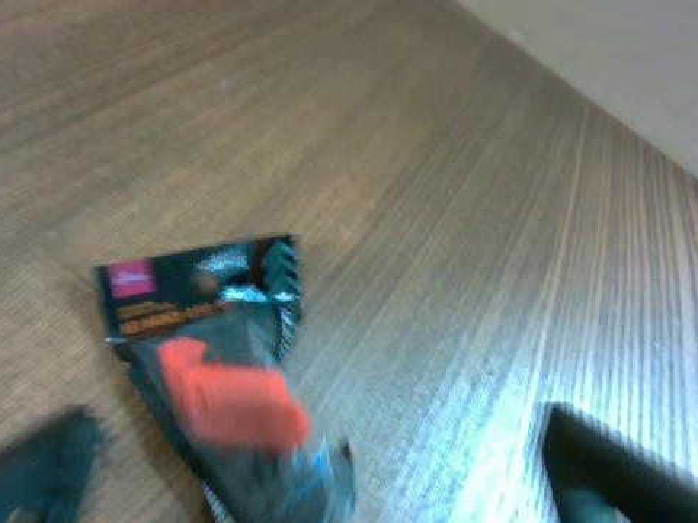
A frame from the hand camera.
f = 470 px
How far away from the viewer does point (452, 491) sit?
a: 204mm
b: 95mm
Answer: a
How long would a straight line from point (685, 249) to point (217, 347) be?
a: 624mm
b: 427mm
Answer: b
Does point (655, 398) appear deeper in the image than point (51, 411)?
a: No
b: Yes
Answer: b
